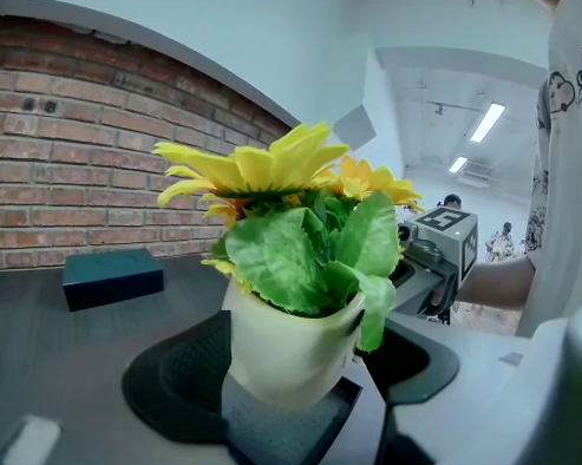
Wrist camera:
sensor-to-point (175, 230) distance (cm) = 58.6
pixel of the white pot = (281, 349)
true distance point (322, 70) to point (248, 292) (cm) = 114.0
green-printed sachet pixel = Green-printed sachet not found
